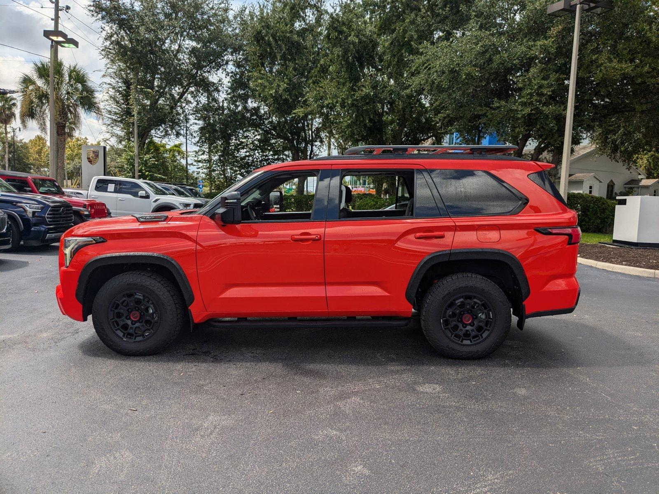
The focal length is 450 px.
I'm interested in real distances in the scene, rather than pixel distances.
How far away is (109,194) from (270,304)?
15.1 meters

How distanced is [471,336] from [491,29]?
1731 cm

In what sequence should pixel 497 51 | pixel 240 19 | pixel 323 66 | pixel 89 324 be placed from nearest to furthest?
pixel 89 324, pixel 497 51, pixel 323 66, pixel 240 19

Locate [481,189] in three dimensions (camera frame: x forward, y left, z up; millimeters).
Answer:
(4246, -1424, 541)

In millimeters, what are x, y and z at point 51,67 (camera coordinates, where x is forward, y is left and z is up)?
(19797, 12119, 7843)

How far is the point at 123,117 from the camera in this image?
103ft

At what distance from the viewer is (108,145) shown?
34406 mm

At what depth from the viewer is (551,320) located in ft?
19.0

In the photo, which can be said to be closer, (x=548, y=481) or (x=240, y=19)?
(x=548, y=481)

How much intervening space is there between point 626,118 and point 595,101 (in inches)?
54.0

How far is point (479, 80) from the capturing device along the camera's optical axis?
17.9m

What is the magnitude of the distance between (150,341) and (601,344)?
15.1 ft

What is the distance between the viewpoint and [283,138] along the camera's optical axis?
102 feet

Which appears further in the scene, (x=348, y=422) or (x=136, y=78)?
(x=136, y=78)

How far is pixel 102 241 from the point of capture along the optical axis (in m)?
4.20

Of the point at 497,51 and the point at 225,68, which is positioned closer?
the point at 497,51

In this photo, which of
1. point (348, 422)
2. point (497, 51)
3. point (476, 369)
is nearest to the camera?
point (348, 422)

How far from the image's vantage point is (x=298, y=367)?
13.5ft

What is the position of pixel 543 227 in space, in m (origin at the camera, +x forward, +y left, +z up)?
(4.12, -1.94, 0.18)

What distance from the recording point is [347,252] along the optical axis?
410 cm

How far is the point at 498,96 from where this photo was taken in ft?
62.0

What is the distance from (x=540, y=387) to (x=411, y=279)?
4.51ft

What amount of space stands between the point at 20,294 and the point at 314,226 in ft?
17.7
